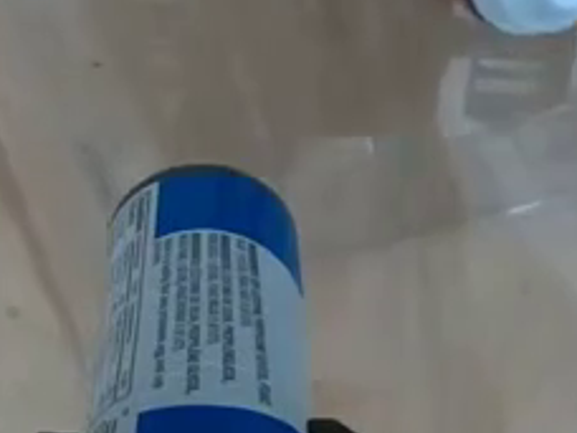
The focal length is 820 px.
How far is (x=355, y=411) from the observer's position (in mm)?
207

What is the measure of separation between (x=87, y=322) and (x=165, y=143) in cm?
5.0

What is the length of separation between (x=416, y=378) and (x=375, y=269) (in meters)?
0.030

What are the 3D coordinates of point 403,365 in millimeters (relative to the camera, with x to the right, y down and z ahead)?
(26, 36, 202)

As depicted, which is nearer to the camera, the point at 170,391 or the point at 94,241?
the point at 170,391

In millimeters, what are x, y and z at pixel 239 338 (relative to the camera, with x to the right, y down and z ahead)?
(-6, 15, 103)

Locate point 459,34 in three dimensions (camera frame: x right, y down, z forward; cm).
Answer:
(3.1, -3.5, 17.4)

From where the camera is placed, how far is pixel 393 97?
7.05 inches

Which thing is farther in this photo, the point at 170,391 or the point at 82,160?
the point at 82,160

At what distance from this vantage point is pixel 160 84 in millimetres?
177

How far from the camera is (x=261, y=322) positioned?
107mm

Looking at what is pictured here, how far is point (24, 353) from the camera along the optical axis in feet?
0.660

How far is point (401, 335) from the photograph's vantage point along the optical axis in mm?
199

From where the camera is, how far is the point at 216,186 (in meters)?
0.132

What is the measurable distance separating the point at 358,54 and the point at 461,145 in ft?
0.095

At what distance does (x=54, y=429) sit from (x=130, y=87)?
95mm

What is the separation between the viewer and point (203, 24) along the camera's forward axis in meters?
0.173

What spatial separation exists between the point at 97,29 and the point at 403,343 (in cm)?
10.0

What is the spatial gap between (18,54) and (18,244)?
45 millimetres

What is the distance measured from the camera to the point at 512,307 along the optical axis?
0.196m
